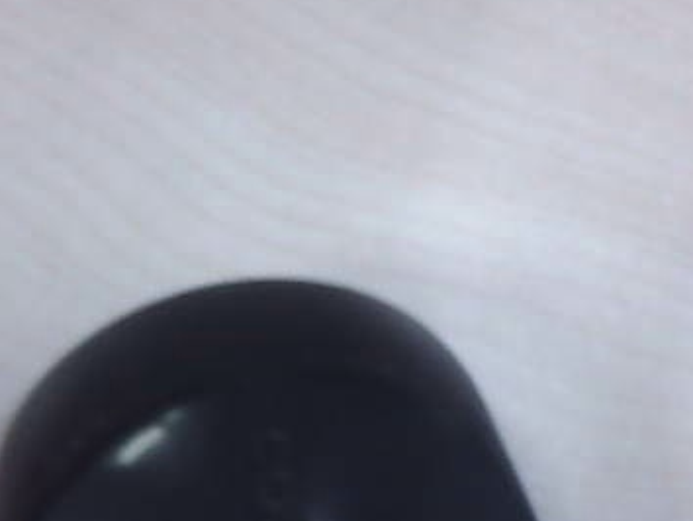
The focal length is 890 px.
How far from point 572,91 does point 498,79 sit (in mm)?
11

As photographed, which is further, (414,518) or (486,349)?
(486,349)

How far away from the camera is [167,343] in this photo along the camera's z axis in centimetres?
9.3

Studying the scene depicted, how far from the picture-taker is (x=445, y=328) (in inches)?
4.67

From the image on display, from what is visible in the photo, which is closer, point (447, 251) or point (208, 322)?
point (208, 322)

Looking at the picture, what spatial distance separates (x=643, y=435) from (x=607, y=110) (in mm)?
47

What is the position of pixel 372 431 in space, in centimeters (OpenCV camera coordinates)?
(0.2, 1.6, 8.2)

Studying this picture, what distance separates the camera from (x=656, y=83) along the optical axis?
0.131 metres

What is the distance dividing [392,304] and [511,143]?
0.030 meters

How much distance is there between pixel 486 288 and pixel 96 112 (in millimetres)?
56

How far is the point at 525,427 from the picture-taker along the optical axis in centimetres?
11.8

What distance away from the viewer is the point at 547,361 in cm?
12.0

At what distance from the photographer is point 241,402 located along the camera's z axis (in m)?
0.081

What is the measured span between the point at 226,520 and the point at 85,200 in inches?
2.07

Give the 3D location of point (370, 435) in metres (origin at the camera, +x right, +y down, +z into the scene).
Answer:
(0.002, 0.016, 0.082)

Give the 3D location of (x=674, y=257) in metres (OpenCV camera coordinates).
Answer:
(0.047, 0.000, 0.126)

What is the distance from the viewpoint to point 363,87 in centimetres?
12.3

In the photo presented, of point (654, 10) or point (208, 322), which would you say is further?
point (654, 10)

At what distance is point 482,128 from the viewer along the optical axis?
12.5 centimetres

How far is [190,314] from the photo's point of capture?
9.9 centimetres
